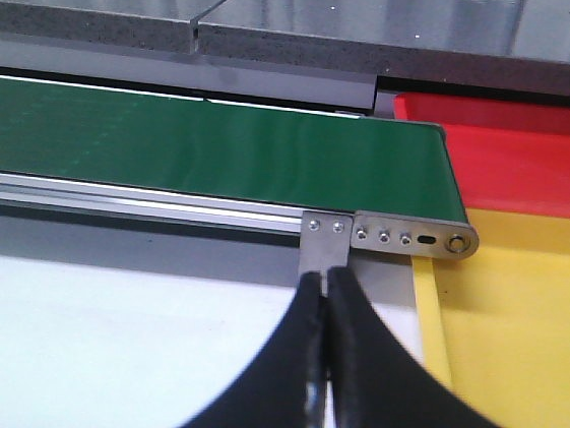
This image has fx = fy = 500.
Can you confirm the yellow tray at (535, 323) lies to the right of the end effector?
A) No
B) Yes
B)
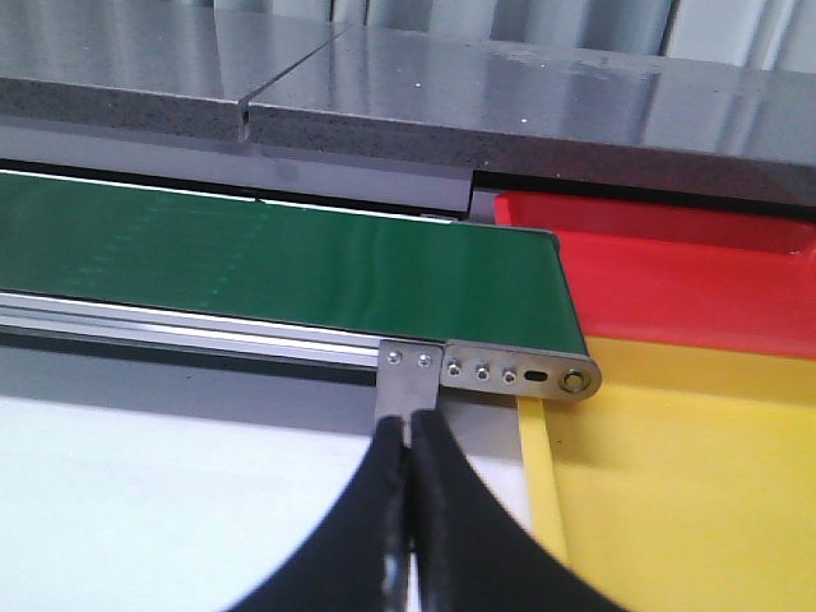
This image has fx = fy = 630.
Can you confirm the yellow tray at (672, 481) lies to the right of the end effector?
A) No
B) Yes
B)
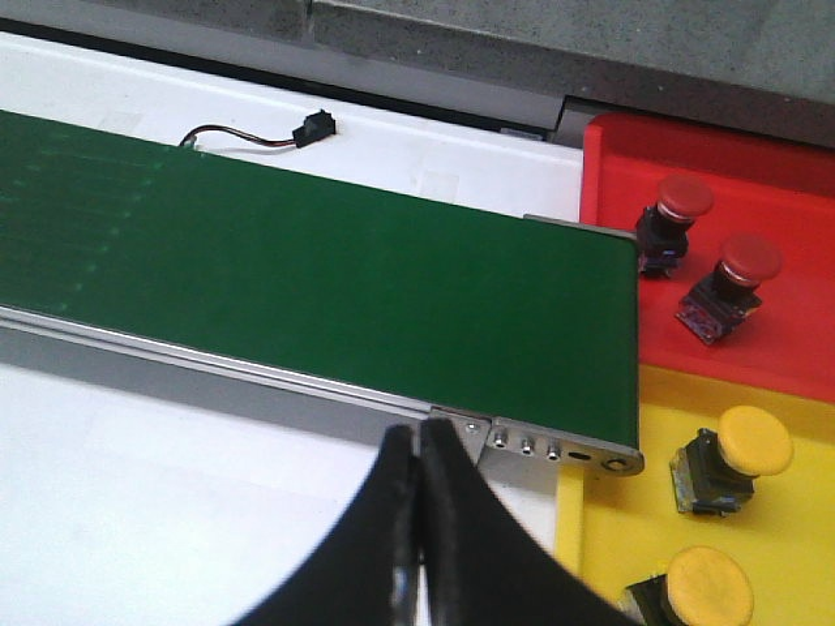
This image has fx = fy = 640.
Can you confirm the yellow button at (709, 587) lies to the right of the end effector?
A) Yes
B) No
A)
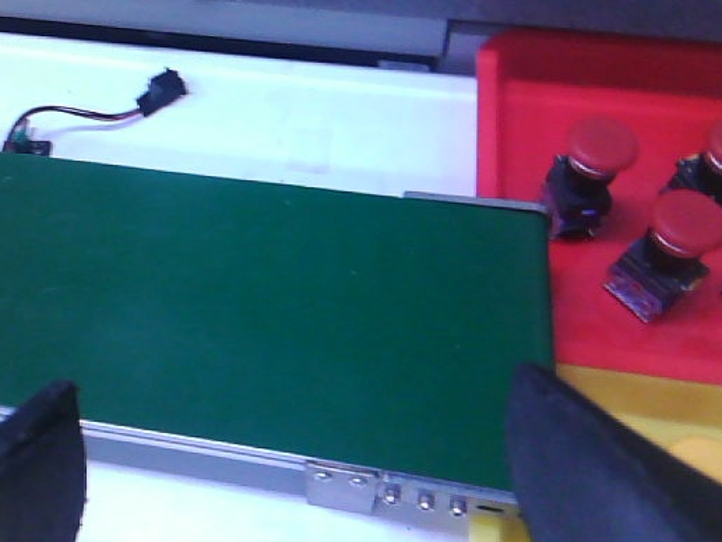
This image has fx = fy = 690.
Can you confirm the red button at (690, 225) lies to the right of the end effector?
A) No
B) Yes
B)
